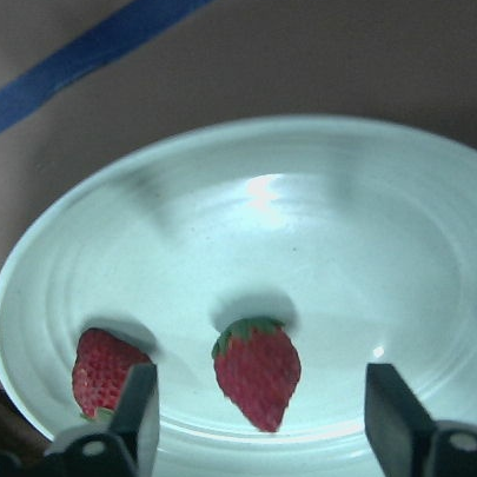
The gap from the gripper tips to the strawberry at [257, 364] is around 3.7 centimetres.
